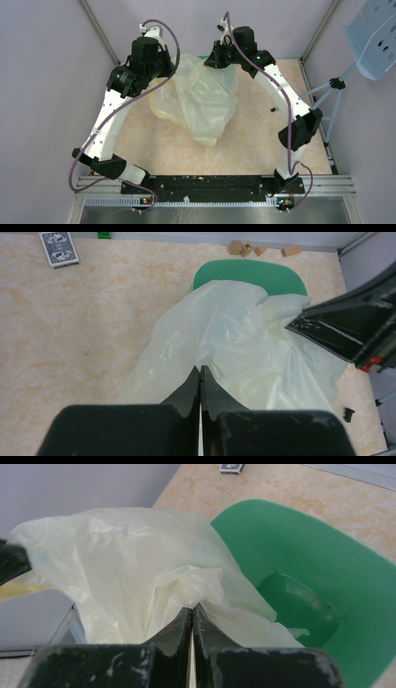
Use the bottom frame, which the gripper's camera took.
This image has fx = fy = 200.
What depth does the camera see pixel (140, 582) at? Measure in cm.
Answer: 17.1 cm
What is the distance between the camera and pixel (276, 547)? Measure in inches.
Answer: 12.3 in
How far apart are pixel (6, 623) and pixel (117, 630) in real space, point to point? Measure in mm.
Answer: 752 mm
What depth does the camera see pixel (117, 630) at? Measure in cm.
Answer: 17.2 cm
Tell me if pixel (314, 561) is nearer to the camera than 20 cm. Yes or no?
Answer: No
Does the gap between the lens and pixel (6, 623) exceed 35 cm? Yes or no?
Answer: Yes
